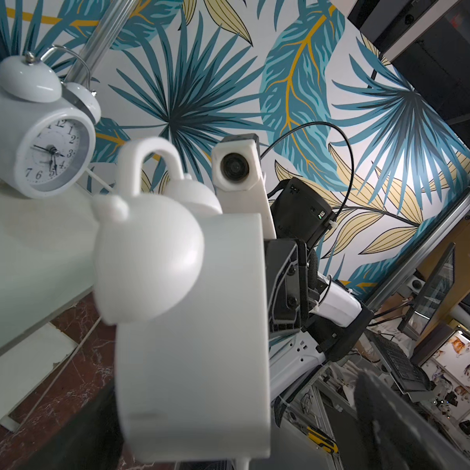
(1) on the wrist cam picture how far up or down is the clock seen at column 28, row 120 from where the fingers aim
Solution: Up by 7.1cm.
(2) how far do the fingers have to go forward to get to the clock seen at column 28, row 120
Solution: 14.0cm.
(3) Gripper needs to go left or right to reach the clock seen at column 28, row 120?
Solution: Left.
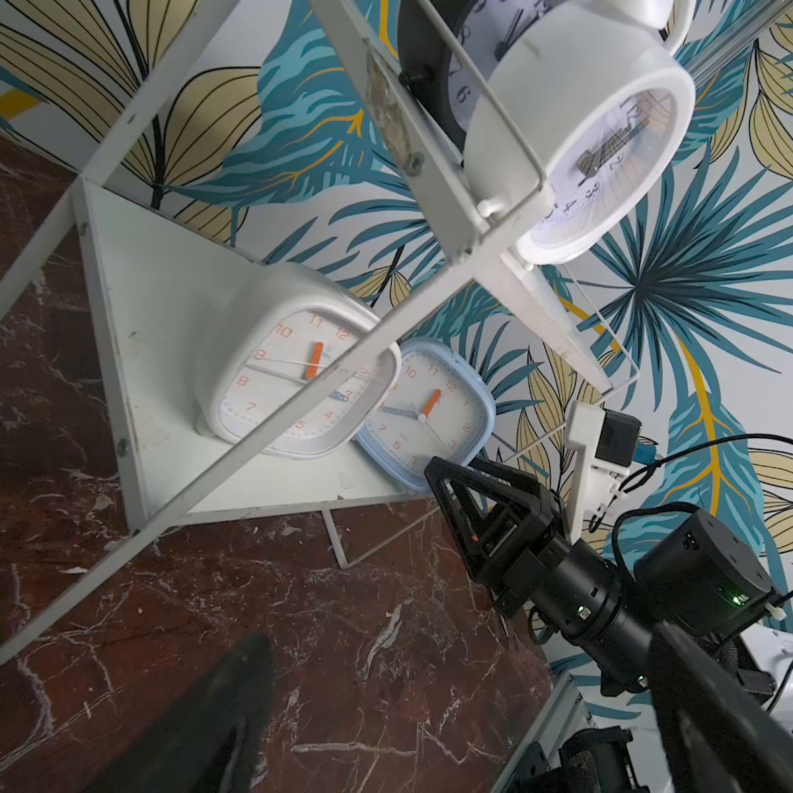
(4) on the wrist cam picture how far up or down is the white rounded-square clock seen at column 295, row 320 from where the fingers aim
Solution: Up by 2.1cm.
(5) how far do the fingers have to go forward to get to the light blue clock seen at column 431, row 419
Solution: 22.2cm.
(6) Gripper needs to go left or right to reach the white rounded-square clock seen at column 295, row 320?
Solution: Left.
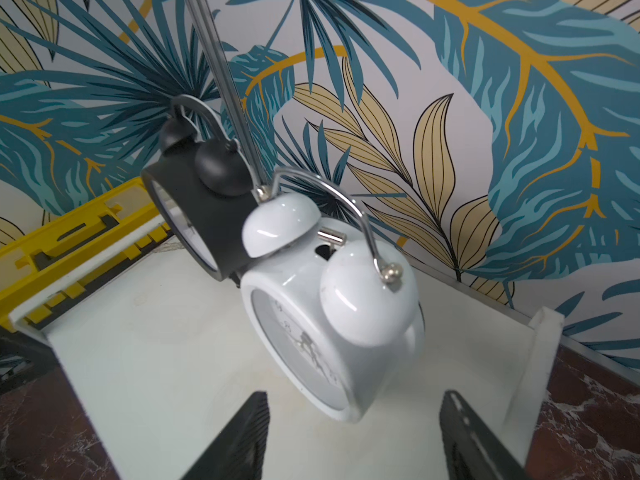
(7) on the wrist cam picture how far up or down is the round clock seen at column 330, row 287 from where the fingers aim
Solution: Up by 3.3cm.
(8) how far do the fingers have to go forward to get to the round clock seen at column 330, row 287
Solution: 1.7cm.
